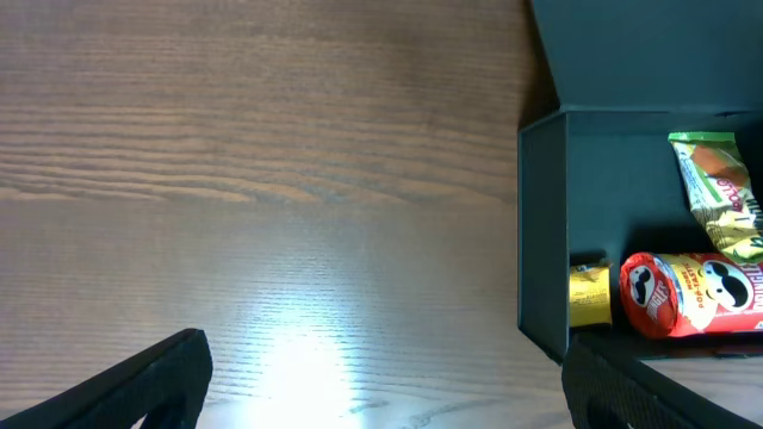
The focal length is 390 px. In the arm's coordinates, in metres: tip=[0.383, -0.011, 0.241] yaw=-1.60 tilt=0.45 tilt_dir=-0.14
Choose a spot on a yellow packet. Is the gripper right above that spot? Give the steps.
Yellow packet: at (589, 275)
Going straight down, the gripper lands at: (367, 250)
Error right in the image ~ 0.189 m
Error up in the image ~ -0.018 m
Image right, in the arm's axes = (cos(yaw), sin(yaw)) = (cos(-1.60), sin(-1.60)) = (-0.029, -1.000)
Image up, in the arm's axes = (-sin(yaw), cos(yaw)) = (1.000, -0.029)
Move = error right * image right + error up * image up = 0.189 * (-0.029, -1.000) + (-0.018) * (1.000, -0.029) = (-0.023, -0.188) m
New position = tip + move = (0.383, -0.011) + (-0.023, -0.188) = (0.360, -0.199) m
Distance to move = sqrt((-0.023)**2 + (-0.188)**2) = 0.189 m
Lined up (within 0.02 m)? 0.189 >= 0.02, so no
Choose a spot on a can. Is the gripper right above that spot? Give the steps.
Can: at (689, 292)
Going straight down, the gripper lands at: (367, 250)
Error right in the image ~ 0.240 m
Error up in the image ~ -0.023 m
Image right, in the arm's axes = (cos(yaw), sin(yaw)) = (cos(-1.60), sin(-1.60)) = (-0.029, -1.000)
Image up, in the arm's axes = (-sin(yaw), cos(yaw)) = (1.000, -0.029)
Move = error right * image right + error up * image up = 0.240 * (-0.029, -1.000) + (-0.023) * (1.000, -0.029) = (-0.030, -0.239) m
New position = tip + move = (0.383, -0.011) + (-0.030, -0.239) = (0.353, -0.250) m
Distance to move = sqrt((-0.030)**2 + (-0.239)**2) = 0.241 m
Lined up (within 0.02 m)? 0.241 >= 0.02, so no
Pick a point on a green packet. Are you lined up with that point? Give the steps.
Green packet: at (724, 206)
Going straight down, the gripper lands at: (367, 250)
Error right in the image ~ 0.301 m
Error up in the image ~ 0.042 m
Image right, in the arm's axes = (cos(yaw), sin(yaw)) = (cos(-1.60), sin(-1.60)) = (-0.029, -1.000)
Image up, in the arm's axes = (-sin(yaw), cos(yaw)) = (1.000, -0.029)
Move = error right * image right + error up * image up = 0.301 * (-0.029, -1.000) + 0.042 * (1.000, -0.029) = (0.033, -0.302) m
New position = tip + move = (0.383, -0.011) + (0.033, -0.302) = (0.416, -0.313) m
Distance to move = sqrt(0.033**2 + (-0.302)**2) = 0.304 m
Lined up (within 0.02 m)? 0.304 >= 0.02, so no
